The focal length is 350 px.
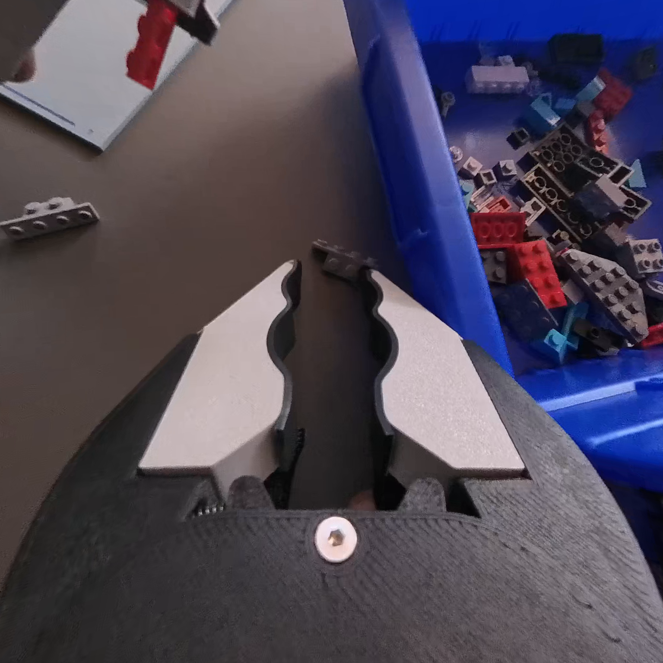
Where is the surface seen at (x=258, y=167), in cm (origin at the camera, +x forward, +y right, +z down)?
(15.7, -3.4, -7.8)

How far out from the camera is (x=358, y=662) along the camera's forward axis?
4.4 cm

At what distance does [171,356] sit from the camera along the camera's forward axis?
89mm

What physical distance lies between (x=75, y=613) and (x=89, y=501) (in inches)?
0.71

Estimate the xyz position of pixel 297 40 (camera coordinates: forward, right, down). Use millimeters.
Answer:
(169, -17, -154)

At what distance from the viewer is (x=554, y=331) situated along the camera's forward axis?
5.91 inches

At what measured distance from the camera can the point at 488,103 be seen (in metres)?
0.177

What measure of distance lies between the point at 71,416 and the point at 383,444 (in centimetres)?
12.2

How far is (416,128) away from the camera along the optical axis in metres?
0.111

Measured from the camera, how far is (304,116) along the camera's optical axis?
0.538ft

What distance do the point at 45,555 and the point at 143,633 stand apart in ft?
0.073

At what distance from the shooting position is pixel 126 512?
0.197ft

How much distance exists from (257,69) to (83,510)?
19.2cm

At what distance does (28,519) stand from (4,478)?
1.6 centimetres

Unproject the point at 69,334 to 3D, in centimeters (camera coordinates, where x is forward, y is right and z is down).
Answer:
(13.7, -10.1, 0.0)

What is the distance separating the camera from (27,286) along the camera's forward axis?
5.40 inches

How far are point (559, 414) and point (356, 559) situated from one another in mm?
75

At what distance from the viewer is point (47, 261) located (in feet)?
0.457
